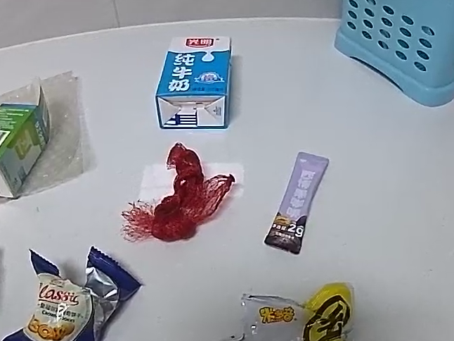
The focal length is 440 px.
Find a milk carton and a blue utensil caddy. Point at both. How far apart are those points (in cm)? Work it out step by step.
Milk carton: pixel (195, 84), depth ≈ 37.8 cm
Blue utensil caddy: pixel (409, 24), depth ≈ 36.8 cm
Offset in the image plane ≈ 22.6 cm
Depth offset = 37.8 − 36.8 = 1.0 cm
Total distance = √(offset in the image plane² + depth offset²) = √(22.6² + 1.0²) = 22.6 cm
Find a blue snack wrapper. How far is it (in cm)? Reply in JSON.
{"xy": [68, 316], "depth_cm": 26.3}
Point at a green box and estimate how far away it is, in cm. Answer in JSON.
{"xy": [8, 147], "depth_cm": 33.7}
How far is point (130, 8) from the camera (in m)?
0.51
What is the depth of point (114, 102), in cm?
44.0
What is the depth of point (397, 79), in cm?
42.2
